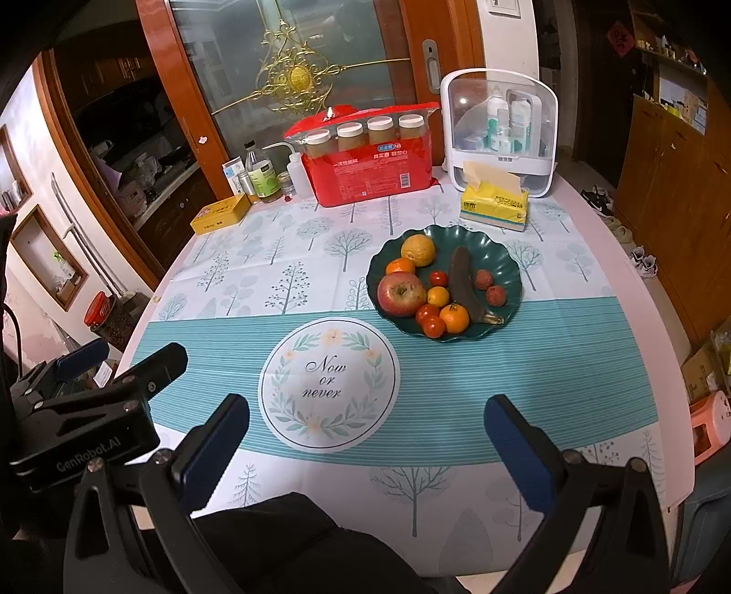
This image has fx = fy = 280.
<question>Say whether the green plate near (507,256) is located less than 20cm from the camera that shot this. Yes or no?</question>
<answer>no</answer>
<question>How much distance lies between the surface at (372,478) and the green plate near (507,256), point to point? Reply in plain English.</question>
<answer>Straight-line distance, the surface at (372,478) to the green plate near (507,256): 39cm.</answer>
<question>Tell me the distance from the camera to the surface at (372,478). Reply in plain English.</question>
<answer>The distance from the camera to the surface at (372,478) comes out to 28cm.</answer>
<question>Find which of the surface at (168,440) and the surface at (416,490) lies farther from the camera. Reply in plain English.</question>
<answer>Checking the surface at (168,440) against the surface at (416,490), the farther from the camera turns out to be the surface at (168,440).</answer>
<question>What depth would a depth sensor at the camera report for the surface at (327,317)? Reply in plain English.</question>
<answer>In this image, the depth of the surface at (327,317) is roughly 44cm.</answer>
<question>So how far away from us is the surface at (312,201) in this picture? Reply in plain English.</question>
<answer>The photo places the surface at (312,201) at a depth of 69cm.</answer>
<question>Tell me the distance from the camera to the surface at (194,131). Reply in plain English.</question>
<answer>Measured from the camera, the surface at (194,131) is 63cm away.</answer>
<question>How far is the surface at (325,484) from me, looking through this camera? Reply in plain English.</question>
<answer>The range from the camera to the surface at (325,484) is 29cm.</answer>
